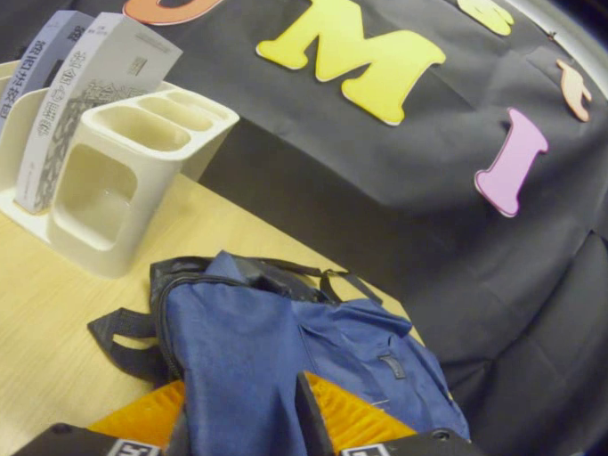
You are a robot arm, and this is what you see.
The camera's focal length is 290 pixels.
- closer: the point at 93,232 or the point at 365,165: point at 93,232
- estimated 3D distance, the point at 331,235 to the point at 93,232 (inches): 20
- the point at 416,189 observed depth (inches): 24
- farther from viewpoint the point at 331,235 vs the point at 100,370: point at 331,235
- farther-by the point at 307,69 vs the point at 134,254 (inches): 13
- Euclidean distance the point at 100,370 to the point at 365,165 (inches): 24
